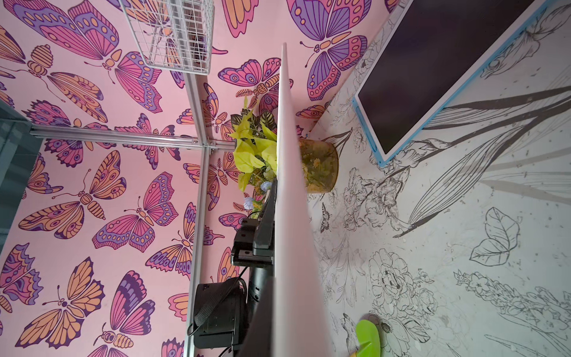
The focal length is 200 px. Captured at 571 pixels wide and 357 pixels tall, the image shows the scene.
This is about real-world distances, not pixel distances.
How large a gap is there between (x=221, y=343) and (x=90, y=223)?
2.622 feet

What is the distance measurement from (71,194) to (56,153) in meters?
0.139

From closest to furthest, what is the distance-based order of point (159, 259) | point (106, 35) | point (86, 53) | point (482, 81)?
1. point (482, 81)
2. point (106, 35)
3. point (86, 53)
4. point (159, 259)

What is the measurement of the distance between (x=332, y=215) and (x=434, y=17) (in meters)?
0.433

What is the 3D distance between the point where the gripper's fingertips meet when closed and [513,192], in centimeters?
27.1

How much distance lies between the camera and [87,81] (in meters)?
0.503

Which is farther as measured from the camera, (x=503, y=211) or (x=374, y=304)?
(x=374, y=304)

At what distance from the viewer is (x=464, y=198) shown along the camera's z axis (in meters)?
0.254

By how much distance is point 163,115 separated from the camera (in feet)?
2.039

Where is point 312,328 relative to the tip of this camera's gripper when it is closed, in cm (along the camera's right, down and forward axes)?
(0.9, -1.0, -3.8)

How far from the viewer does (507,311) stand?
21.1cm

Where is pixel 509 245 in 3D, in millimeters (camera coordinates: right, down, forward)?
(241, 69, 211)

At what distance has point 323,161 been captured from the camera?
542mm

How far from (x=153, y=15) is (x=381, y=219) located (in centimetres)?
56.2

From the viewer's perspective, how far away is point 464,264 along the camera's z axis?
25.1 cm

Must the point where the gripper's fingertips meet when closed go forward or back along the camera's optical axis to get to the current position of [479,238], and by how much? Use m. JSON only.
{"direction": "forward", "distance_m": 0.141}

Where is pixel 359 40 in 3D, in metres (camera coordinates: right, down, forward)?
(0.181, -0.288, 0.459)

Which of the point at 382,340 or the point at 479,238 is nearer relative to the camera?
the point at 479,238

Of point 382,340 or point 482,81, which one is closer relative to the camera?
point 482,81

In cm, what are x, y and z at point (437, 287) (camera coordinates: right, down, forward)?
(22.1, 14.7, 28.1)

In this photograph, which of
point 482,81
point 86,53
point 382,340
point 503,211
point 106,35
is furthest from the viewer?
point 86,53

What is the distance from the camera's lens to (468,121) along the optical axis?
252 mm

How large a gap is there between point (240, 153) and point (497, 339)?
50.3 centimetres

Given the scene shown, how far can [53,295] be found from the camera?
1.820 feet

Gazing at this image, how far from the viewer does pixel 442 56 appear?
284mm

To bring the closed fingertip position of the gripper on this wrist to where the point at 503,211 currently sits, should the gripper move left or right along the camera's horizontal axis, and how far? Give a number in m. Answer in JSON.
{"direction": "right", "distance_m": 0.241}

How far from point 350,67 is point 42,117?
906 mm
